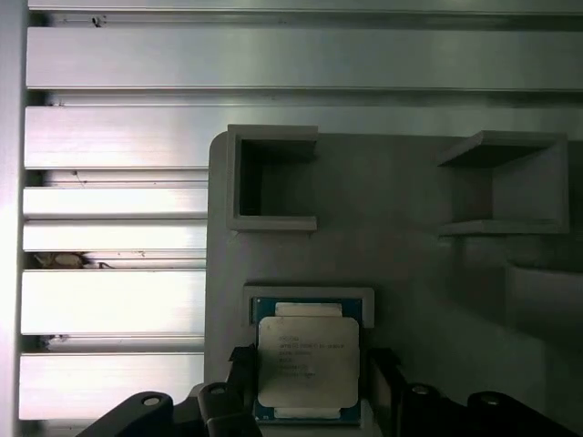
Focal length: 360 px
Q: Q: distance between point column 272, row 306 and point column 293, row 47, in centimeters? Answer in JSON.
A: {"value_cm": 12.4}
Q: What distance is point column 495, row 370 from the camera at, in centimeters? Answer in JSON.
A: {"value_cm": 16.7}
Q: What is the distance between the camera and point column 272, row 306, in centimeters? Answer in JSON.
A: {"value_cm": 15.4}
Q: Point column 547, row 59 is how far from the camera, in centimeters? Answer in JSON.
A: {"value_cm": 17.9}
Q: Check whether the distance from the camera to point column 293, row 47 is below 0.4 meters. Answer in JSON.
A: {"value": true}
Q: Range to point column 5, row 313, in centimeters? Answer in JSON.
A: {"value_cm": 16.9}
